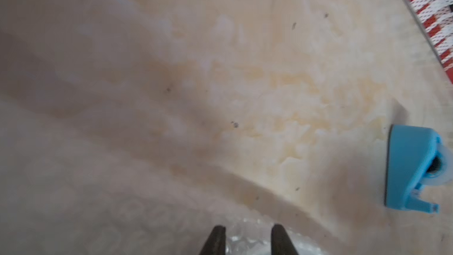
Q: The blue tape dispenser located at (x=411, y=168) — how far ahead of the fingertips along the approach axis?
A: Around 12.1 cm
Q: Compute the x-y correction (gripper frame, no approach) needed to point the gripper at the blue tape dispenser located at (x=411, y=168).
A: Right 19.4 cm / down 5.9 cm
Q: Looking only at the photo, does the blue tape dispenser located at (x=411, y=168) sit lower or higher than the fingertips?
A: Higher
